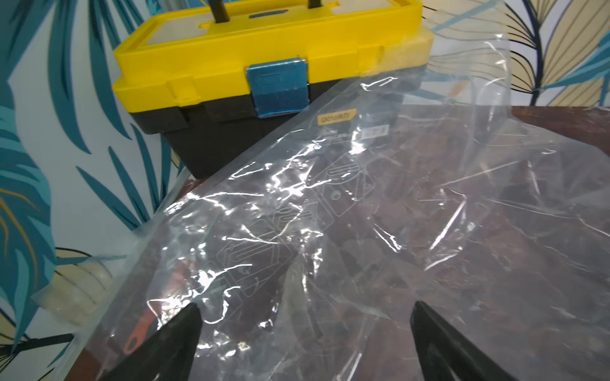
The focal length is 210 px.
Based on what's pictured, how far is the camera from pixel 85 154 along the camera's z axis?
27.1 cm

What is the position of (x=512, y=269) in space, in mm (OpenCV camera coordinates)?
(225, 81, 231)

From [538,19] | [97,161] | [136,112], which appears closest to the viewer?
[136,112]

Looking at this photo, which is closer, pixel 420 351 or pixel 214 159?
pixel 420 351

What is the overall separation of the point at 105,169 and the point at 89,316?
0.580 ft

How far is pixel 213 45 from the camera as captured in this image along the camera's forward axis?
0.708ft

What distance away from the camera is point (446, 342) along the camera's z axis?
2.79 inches

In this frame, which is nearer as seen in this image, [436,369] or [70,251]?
[436,369]

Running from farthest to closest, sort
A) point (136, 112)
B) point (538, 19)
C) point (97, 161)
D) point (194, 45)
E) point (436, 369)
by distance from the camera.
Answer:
point (538, 19)
point (97, 161)
point (136, 112)
point (194, 45)
point (436, 369)

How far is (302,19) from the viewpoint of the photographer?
22.6 cm

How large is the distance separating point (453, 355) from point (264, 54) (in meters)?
0.255

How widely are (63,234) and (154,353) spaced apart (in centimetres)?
30.0

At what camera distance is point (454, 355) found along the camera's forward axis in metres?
0.067

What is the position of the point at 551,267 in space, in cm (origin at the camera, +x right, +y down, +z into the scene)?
(26.5, 7.9, 22.8)

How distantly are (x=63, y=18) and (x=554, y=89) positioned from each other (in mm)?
752

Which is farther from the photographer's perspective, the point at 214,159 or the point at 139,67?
the point at 214,159

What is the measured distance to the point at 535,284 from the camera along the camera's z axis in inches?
8.67

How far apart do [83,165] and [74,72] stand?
10.4 cm

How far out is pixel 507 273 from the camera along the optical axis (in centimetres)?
22.9

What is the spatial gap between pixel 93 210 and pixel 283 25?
0.323 metres

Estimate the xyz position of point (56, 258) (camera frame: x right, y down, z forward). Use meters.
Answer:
(-0.283, 0.074, 0.243)

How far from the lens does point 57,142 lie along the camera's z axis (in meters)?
0.244

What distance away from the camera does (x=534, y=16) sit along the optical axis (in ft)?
1.080
